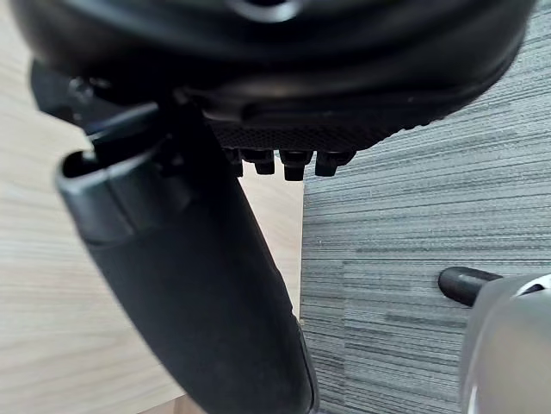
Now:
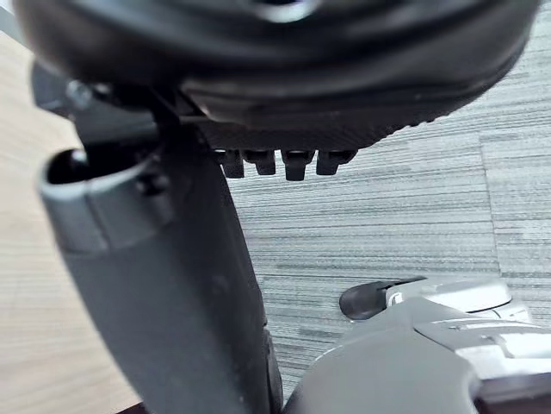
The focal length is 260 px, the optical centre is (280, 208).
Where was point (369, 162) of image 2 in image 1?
[461, 131]
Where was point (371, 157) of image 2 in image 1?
[463, 125]
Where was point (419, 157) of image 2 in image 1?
[526, 119]
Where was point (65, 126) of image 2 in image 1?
hidden
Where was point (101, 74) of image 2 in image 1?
on the gripper
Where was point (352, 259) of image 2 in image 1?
[445, 240]
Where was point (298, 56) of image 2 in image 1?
on the gripper
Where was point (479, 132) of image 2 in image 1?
out of view
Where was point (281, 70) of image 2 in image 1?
on the gripper
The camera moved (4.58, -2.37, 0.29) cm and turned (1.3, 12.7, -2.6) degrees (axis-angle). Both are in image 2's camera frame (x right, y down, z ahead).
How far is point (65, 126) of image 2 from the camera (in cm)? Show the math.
In image 1: hidden, so can't triangulate
Depth by eye ≈ 33.6 cm
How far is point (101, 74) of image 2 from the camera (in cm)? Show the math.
In image 1: it moves with the camera, so can't triangulate
Depth by eye ≈ 4.5 cm
